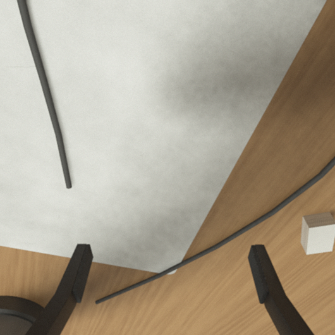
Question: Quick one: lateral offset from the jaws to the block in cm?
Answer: 13.8 centimeters to the right.

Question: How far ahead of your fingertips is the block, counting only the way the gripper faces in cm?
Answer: 9.5 centimeters.

